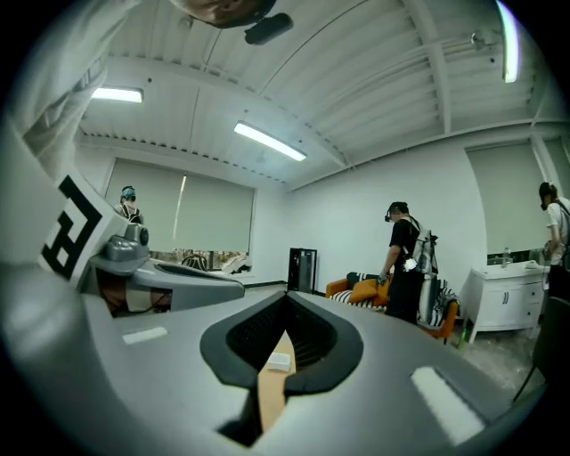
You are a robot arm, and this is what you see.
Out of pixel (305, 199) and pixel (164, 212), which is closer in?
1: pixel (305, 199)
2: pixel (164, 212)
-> 2: pixel (164, 212)
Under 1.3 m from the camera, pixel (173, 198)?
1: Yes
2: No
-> 2: No
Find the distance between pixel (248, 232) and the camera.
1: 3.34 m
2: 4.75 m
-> 1: 3.34 m
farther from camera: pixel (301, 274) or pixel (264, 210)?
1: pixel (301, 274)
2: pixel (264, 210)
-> 2: pixel (264, 210)
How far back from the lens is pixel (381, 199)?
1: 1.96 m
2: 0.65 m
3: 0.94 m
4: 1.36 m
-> 1: 1.96 m
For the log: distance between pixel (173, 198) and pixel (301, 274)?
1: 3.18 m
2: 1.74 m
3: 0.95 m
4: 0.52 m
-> 1: 3.18 m
